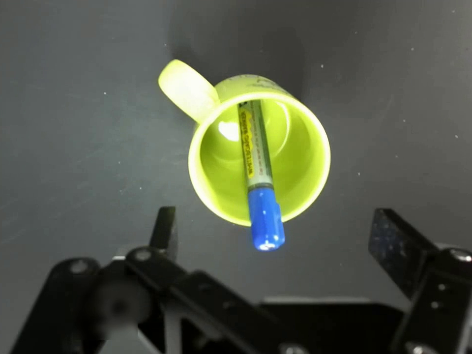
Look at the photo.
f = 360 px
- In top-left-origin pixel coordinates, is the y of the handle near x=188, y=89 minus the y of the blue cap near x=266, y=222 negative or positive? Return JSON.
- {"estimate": "negative"}
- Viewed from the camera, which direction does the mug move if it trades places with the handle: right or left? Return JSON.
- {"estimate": "left"}
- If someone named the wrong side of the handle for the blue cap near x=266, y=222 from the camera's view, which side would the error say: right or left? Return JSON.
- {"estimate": "left"}
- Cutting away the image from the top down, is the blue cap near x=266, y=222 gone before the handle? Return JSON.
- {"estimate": "no"}
